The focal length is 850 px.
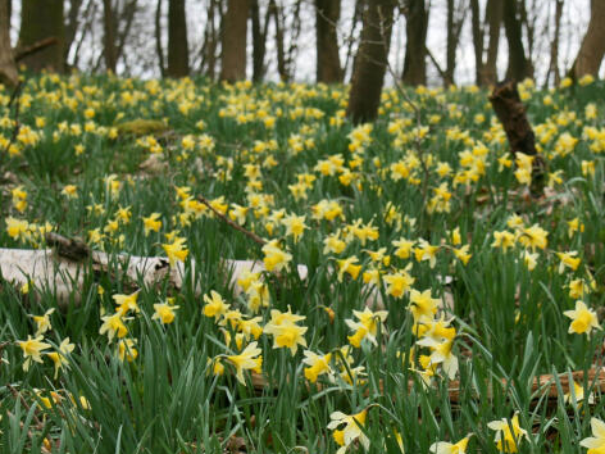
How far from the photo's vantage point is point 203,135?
6604 millimetres

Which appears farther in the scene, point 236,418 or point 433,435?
point 236,418

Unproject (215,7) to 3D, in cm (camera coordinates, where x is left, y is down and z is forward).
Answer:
(251, -656, 2689)

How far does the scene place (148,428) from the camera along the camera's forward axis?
1843 mm

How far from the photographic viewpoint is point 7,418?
1891mm

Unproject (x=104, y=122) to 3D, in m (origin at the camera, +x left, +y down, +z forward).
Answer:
(1.74, -0.91, 8.01)

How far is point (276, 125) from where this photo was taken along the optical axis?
7.36 meters

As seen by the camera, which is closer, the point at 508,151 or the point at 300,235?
the point at 300,235

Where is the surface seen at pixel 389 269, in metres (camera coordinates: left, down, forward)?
(-0.31, 0.15, 3.06)

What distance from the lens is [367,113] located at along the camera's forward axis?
7331 mm

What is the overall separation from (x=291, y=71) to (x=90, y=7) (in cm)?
679

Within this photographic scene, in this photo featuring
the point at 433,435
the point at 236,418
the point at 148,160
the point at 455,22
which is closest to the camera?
the point at 433,435

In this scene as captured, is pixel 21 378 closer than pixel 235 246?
Yes

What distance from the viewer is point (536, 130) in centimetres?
564

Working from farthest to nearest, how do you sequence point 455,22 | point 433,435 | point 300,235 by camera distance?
point 455,22
point 300,235
point 433,435

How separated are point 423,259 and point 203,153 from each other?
11.0 ft

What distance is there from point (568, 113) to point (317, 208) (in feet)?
11.8

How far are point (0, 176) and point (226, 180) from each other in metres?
1.28

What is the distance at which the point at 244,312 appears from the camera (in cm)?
284

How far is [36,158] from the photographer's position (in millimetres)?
5933

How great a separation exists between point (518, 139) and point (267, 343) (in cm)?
310

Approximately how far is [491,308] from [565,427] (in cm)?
104

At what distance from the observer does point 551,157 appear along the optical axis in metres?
5.25
